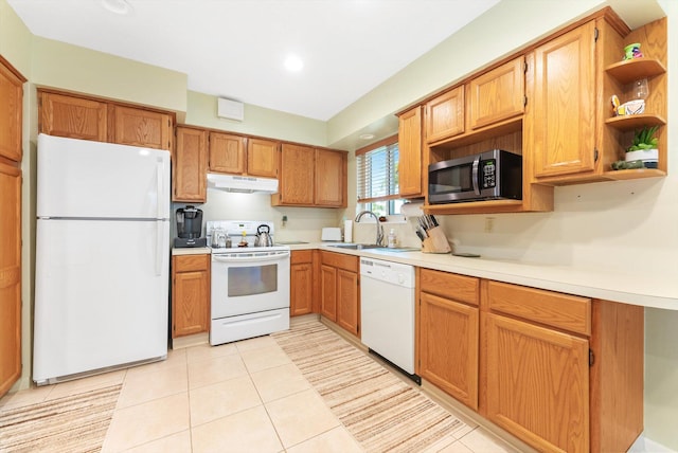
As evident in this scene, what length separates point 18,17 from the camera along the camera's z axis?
6.19 ft

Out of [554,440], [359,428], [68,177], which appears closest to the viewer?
[554,440]

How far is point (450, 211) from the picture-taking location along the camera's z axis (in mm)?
2295

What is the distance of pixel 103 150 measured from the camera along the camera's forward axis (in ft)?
7.06

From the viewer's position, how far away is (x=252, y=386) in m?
2.04

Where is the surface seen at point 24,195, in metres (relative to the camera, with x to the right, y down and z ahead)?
(-2.25, -0.22, 1.98)

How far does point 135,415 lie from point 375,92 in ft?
10.8

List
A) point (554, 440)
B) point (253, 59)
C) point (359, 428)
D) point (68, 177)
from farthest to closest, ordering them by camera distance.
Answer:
point (253, 59) → point (68, 177) → point (359, 428) → point (554, 440)

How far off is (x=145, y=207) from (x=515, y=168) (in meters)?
2.82

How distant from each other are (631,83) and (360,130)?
7.06 feet

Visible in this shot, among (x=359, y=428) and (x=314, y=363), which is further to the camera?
(x=314, y=363)

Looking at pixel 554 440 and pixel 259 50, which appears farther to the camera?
pixel 259 50

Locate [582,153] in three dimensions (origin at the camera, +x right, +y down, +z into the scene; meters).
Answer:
(1.30, -0.39, 1.48)

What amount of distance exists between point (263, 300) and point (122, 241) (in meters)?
1.38

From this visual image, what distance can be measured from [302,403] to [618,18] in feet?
9.49

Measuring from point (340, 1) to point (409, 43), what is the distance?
686mm

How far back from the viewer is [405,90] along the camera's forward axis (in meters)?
2.51

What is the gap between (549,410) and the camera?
128 cm

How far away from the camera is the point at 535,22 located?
1613 millimetres

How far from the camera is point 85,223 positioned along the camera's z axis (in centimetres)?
209

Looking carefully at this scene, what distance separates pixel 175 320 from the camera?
263cm

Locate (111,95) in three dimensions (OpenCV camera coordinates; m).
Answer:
(-1.91, -1.10, 2.32)
